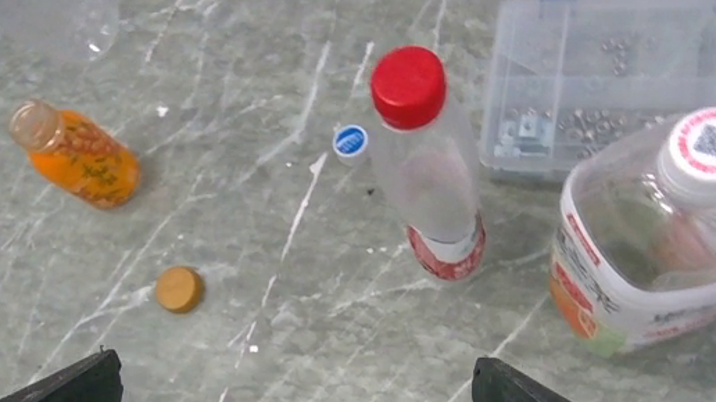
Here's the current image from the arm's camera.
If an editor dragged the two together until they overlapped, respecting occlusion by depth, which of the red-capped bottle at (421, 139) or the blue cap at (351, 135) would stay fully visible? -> the red-capped bottle
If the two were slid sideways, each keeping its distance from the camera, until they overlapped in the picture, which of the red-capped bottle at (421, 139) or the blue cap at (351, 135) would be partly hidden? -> the blue cap
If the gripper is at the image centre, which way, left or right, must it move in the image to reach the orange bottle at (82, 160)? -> left
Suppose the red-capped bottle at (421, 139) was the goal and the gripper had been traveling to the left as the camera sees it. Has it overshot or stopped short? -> overshot
